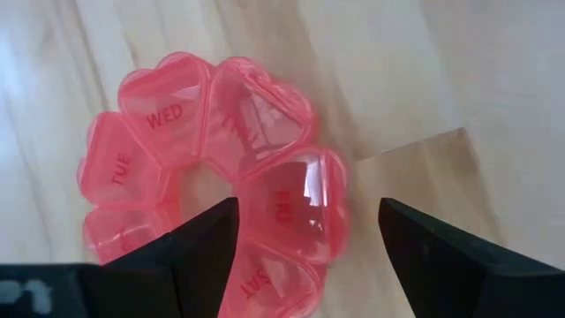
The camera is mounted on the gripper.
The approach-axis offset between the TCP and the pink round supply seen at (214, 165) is 15 millimeters.
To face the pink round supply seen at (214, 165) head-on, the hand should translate 39 millimeters to the left and 13 millimeters up.
